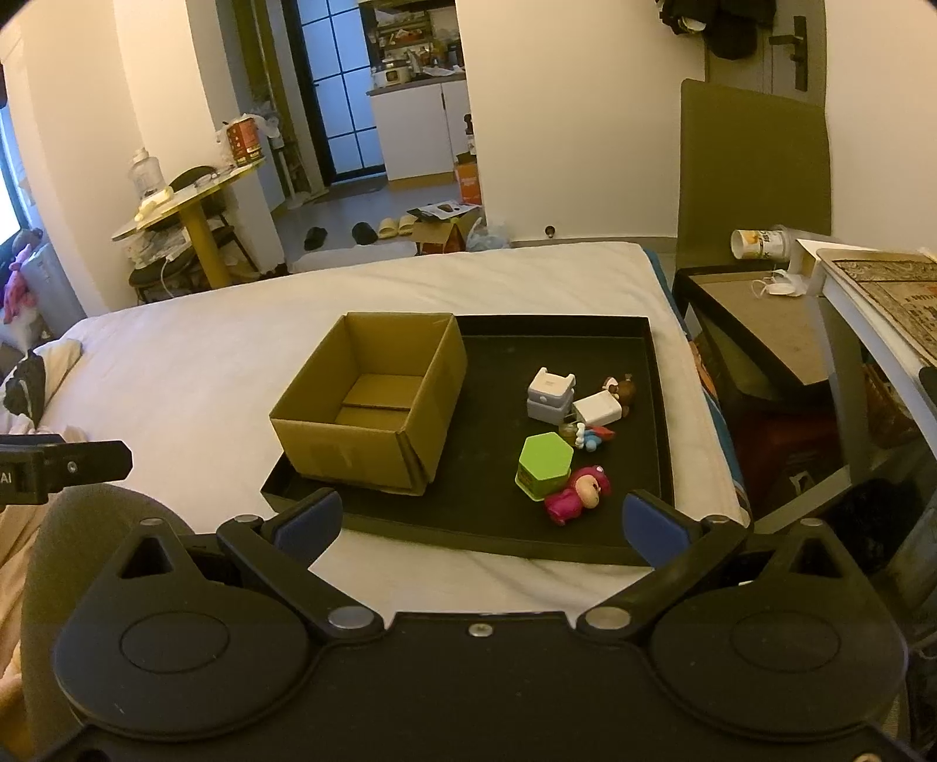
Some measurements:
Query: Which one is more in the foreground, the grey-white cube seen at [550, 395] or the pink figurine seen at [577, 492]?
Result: When the grey-white cube seen at [550, 395] and the pink figurine seen at [577, 492] are compared by distance to the camera, the closer is the pink figurine.
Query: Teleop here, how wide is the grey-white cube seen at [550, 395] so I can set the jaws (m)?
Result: In reality, the grey-white cube seen at [550, 395] is 0.049 metres wide.
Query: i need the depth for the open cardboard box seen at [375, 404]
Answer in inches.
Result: From the lens, the open cardboard box seen at [375, 404] is about 19.6 inches away.
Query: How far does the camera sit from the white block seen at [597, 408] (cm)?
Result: The white block seen at [597, 408] has a depth from the camera of 44.9 centimetres.
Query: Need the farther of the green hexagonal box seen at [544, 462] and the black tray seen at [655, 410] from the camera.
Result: In this photo, of the green hexagonal box seen at [544, 462] and the black tray seen at [655, 410], the more distant one is the black tray.
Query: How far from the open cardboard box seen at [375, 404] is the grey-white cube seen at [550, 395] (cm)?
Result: The actual distance between the grey-white cube seen at [550, 395] and the open cardboard box seen at [375, 404] is close to 20.1 centimetres.
